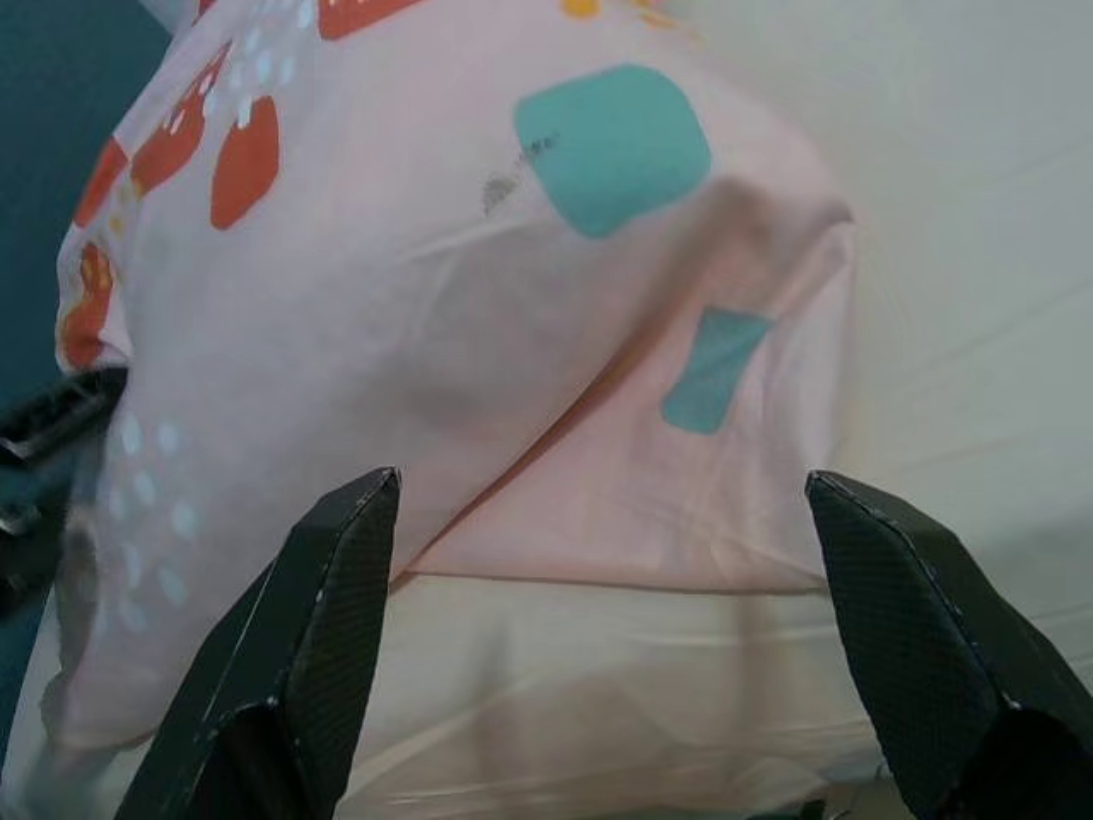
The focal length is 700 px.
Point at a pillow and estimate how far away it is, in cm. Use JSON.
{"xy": [499, 251], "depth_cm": 20.0}
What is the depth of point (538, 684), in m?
0.224
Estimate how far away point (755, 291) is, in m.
0.208
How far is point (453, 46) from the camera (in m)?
0.222
